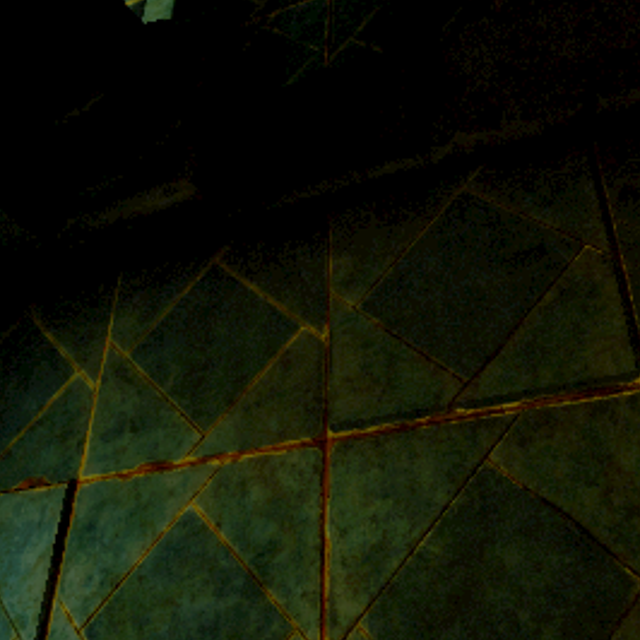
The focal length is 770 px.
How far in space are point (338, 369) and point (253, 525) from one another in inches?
24.0

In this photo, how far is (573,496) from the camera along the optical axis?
2296mm

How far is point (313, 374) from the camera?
2.92 m

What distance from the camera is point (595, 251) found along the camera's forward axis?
2573mm

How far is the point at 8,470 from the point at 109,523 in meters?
0.69

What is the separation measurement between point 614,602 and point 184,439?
1646 millimetres

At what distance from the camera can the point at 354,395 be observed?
2.75 metres

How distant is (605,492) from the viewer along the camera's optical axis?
2.26 m

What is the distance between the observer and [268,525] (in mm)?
2719

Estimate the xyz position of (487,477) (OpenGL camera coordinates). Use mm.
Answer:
(530, -486, -2440)

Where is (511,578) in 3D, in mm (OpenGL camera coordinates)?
(560, -741, -2277)

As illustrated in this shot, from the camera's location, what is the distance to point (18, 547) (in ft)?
10.3

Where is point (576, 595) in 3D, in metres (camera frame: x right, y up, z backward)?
(0.72, -0.76, -2.18)

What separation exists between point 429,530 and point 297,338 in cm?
93

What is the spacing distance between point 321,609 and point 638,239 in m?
1.60

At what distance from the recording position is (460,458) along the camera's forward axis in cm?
251

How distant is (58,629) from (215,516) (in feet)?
2.29

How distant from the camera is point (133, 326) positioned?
3.48m
